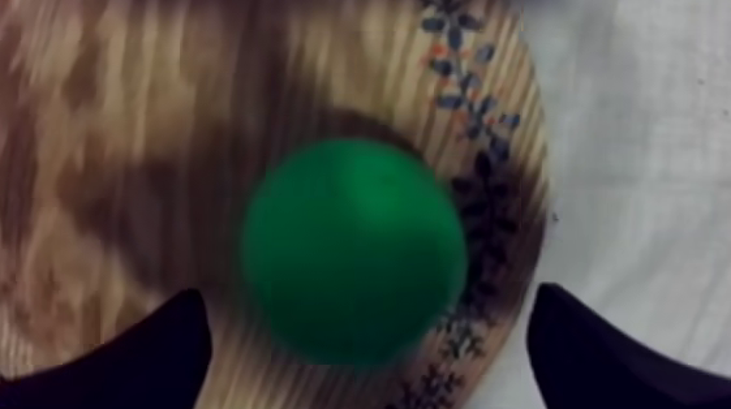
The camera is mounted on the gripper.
Input: Which is the far one, the surface at x=662, y=313 or the surface at x=478, y=80?
A) the surface at x=662, y=313
B) the surface at x=478, y=80
Output: A
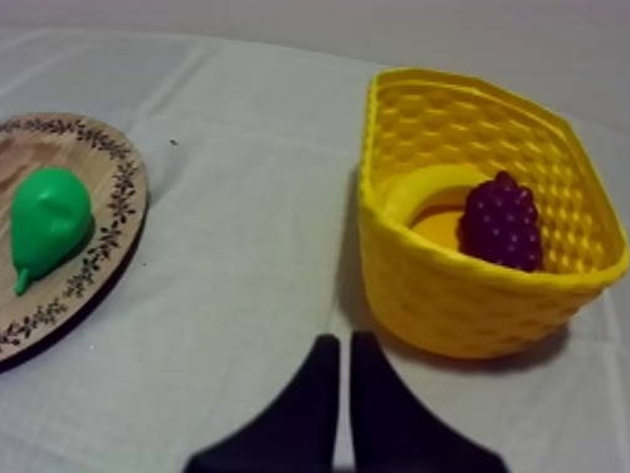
Input: Which is the far one, the surface at x=342, y=183 or the surface at x=123, y=23?
A) the surface at x=123, y=23
B) the surface at x=342, y=183
Output: A
